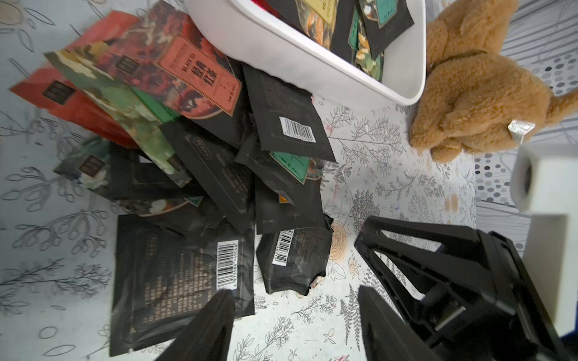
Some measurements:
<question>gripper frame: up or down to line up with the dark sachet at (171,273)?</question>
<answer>Shift down.</answer>
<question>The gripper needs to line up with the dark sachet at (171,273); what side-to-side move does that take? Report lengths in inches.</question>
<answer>Should be 3.2 in to the left.</answer>
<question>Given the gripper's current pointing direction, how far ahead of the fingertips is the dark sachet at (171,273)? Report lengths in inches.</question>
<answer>1.3 in along the approach axis.</answer>
